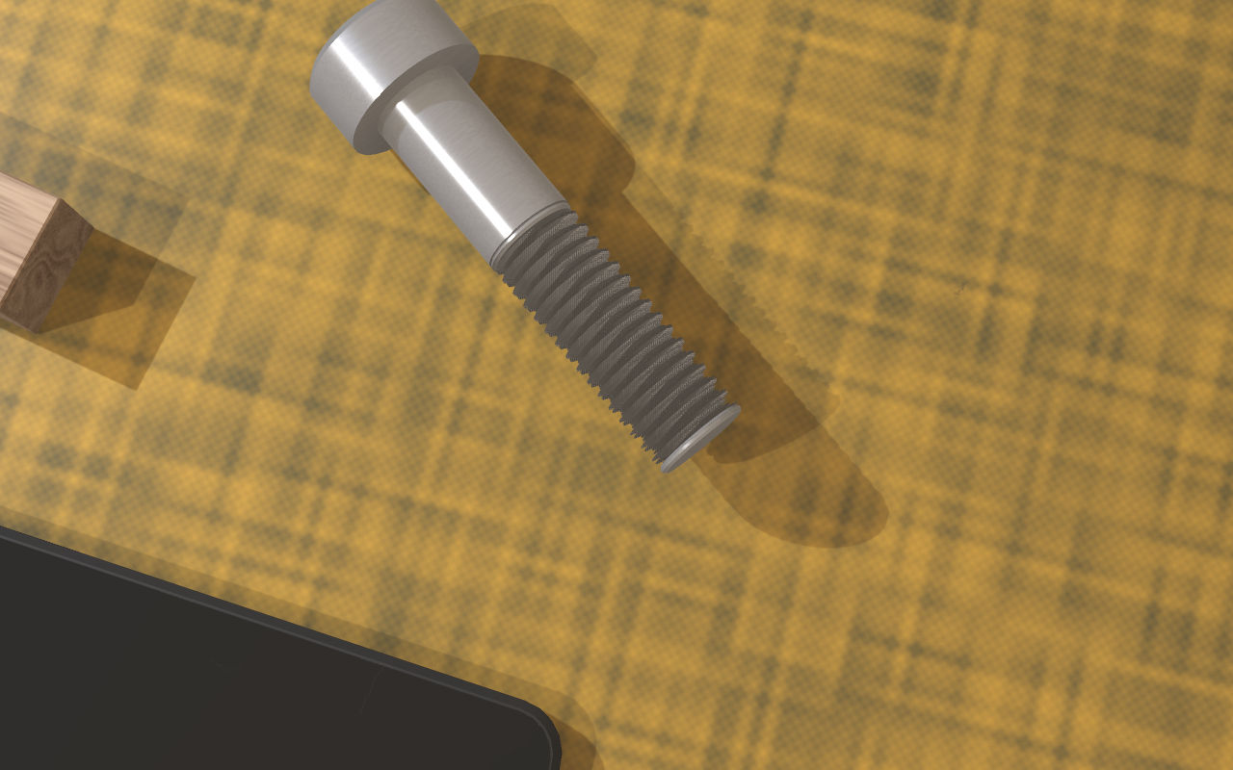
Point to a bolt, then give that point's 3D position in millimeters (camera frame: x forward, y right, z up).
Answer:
(513,216), at (292, -19, 32)

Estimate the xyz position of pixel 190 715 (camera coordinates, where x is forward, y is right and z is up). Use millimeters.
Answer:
(291, -79, -62)

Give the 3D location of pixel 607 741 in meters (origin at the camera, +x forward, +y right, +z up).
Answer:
(0.298, -0.002, -0.068)

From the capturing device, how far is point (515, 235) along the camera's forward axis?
0.956ft

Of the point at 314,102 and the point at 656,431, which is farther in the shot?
the point at 314,102

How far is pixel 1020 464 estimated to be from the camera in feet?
1.013

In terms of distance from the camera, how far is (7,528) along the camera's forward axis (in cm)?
29.9

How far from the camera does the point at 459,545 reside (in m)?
0.305

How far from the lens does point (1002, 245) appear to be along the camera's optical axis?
0.317m

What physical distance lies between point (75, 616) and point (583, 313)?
0.111 m

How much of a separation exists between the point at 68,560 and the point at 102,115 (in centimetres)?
9.2

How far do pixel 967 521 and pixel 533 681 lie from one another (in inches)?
3.56

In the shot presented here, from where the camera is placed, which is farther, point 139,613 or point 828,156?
point 828,156

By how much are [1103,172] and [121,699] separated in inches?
8.64

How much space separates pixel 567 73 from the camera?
12.74 inches

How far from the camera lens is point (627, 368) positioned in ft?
0.952

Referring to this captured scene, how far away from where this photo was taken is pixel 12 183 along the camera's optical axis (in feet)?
0.975
